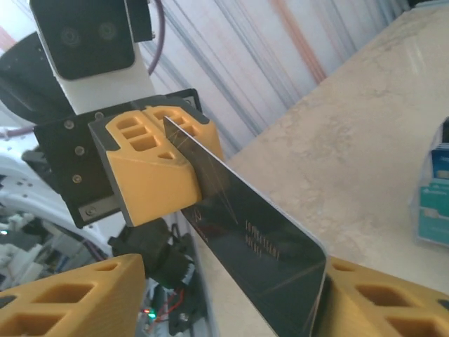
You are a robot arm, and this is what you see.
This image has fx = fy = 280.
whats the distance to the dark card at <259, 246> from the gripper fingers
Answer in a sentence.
The separation between the fingertips and the dark card at <259, 246> measures 22 millimetres.
